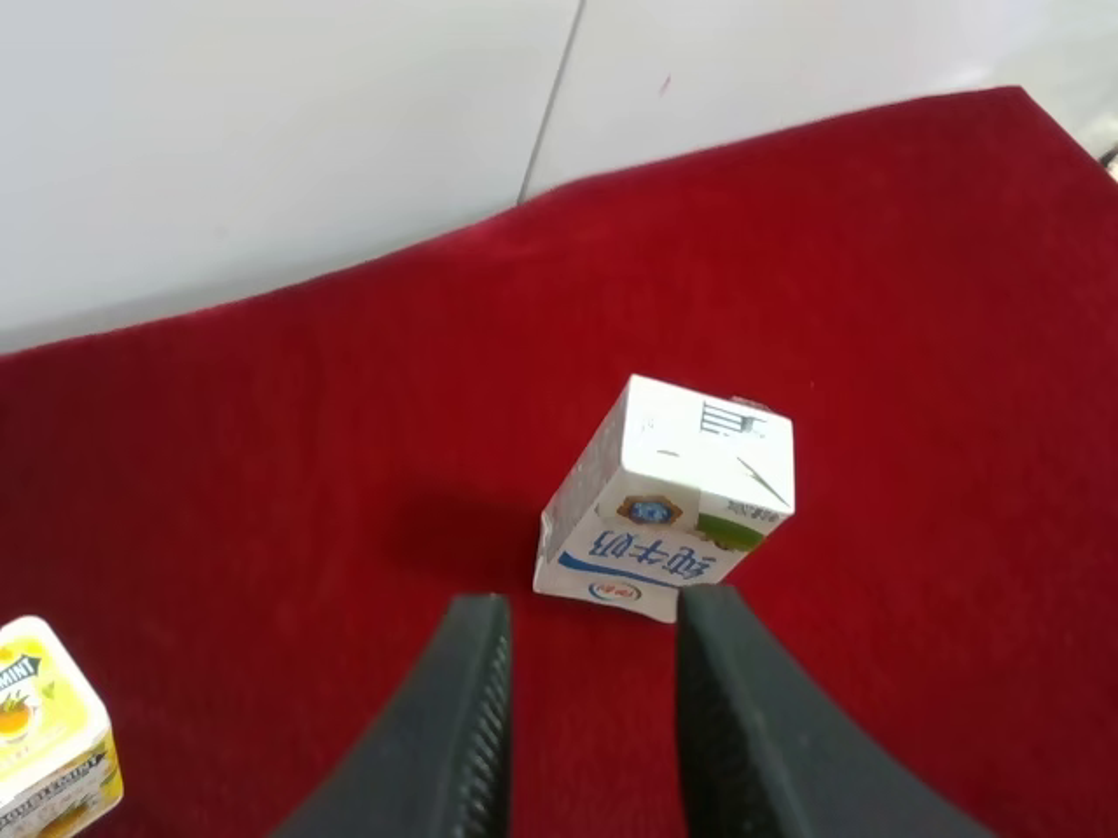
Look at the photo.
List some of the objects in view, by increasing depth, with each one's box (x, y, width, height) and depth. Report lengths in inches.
1. yellow drink carton: [0, 616, 122, 222]; 11.5 in
2. white milk carton: [533, 375, 262, 247]; 14.1 in

